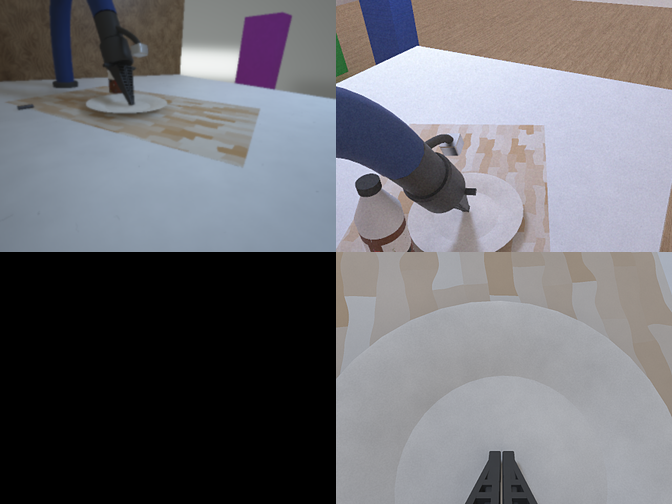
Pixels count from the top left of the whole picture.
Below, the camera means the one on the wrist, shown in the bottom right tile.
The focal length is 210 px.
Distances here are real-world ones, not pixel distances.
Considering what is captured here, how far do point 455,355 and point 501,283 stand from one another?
66 mm

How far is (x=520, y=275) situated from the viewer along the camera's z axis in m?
0.15

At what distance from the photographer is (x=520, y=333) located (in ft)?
0.42

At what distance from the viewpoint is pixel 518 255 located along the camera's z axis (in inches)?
6.10

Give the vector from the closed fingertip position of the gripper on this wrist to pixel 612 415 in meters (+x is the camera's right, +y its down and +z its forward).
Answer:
(0.067, -0.022, 0.012)

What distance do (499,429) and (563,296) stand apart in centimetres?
10.5

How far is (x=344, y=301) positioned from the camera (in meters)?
0.13

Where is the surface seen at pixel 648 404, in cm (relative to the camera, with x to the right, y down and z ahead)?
(8.7, 1.6, 12.5)

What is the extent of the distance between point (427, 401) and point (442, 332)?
0.132 feet

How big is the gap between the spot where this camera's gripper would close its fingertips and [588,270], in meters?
0.15

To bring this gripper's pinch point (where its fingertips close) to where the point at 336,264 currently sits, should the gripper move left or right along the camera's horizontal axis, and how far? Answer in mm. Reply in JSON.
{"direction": "left", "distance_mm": 107}

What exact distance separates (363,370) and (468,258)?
0.10 meters

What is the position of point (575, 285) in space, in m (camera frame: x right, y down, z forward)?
(0.053, -0.069, 0.155)

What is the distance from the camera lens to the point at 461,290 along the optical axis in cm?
14.2

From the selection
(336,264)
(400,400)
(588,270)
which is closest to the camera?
(400,400)

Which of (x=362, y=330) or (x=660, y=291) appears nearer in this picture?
(x=362, y=330)

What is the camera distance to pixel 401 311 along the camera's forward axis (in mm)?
134

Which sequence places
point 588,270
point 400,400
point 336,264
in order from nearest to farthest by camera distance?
point 400,400, point 336,264, point 588,270

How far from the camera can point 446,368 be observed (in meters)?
0.12

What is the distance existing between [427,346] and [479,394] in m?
0.04

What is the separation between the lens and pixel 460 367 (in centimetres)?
12.2

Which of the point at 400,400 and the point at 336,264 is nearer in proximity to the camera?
the point at 400,400

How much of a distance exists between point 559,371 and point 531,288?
0.215 feet

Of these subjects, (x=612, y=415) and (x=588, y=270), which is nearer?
(x=612, y=415)

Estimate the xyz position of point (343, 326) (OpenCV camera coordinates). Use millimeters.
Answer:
(-98, -31, 127)

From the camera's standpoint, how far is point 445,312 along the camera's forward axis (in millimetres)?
121
